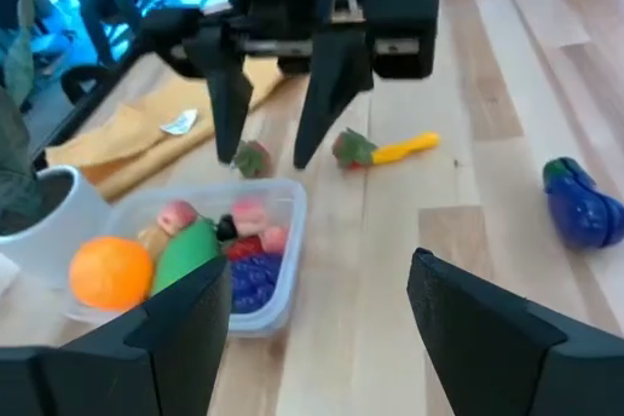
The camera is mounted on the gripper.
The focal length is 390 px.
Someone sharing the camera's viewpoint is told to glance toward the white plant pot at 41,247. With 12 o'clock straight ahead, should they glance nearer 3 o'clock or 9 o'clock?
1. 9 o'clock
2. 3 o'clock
1. 9 o'clock
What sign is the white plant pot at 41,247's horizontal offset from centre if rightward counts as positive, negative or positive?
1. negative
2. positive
1. negative
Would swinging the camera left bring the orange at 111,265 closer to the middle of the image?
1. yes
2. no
1. yes
